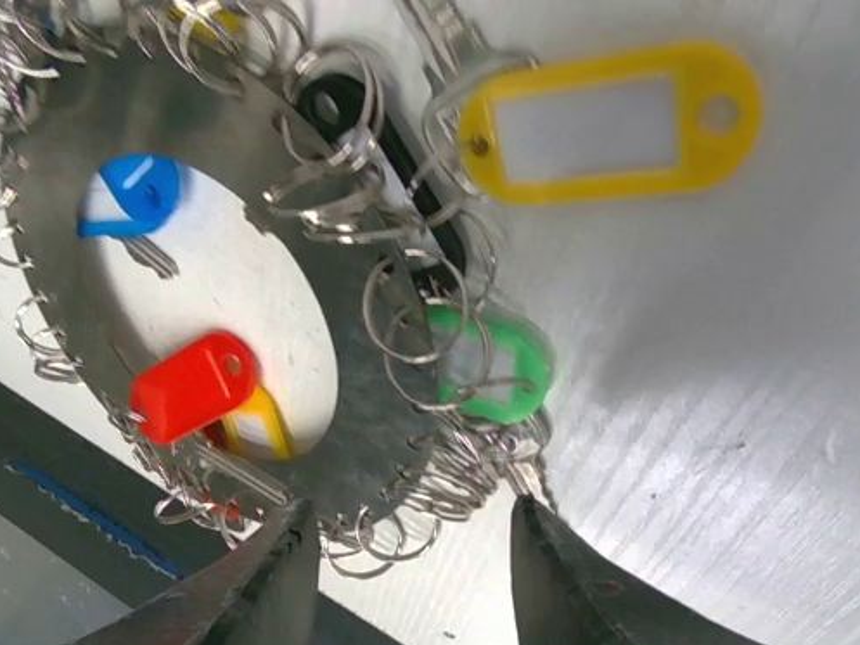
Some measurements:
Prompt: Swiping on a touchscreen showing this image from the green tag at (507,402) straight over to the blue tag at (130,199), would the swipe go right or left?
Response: left

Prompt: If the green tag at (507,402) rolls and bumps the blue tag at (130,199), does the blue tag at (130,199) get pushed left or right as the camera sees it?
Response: left

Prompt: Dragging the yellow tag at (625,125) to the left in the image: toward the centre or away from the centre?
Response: toward the centre

